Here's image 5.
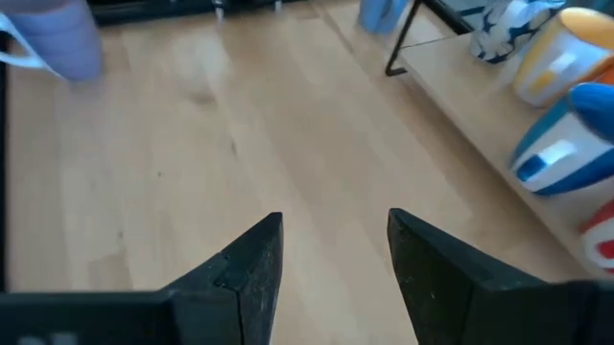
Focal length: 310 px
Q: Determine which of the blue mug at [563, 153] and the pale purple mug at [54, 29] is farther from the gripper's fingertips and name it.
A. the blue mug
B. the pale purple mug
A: B
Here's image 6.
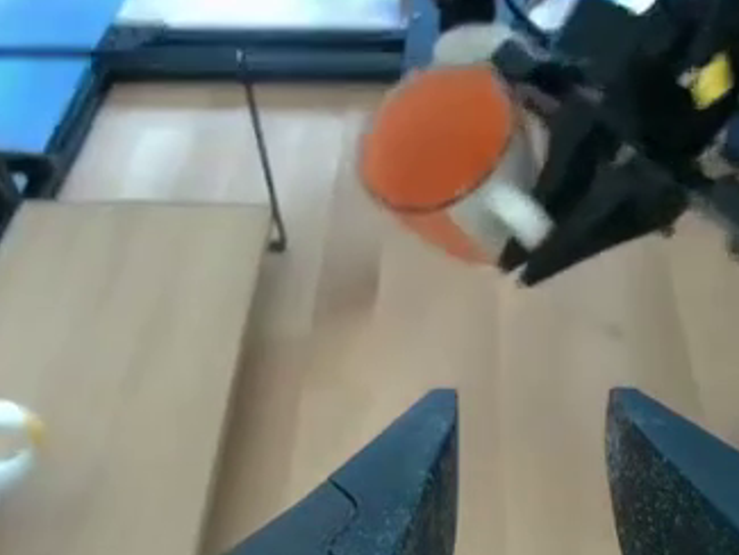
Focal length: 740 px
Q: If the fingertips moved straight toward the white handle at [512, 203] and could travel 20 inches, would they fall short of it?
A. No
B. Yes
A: A
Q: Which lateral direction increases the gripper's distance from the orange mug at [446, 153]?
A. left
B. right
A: B
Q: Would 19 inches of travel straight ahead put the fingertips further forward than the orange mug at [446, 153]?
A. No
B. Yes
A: B
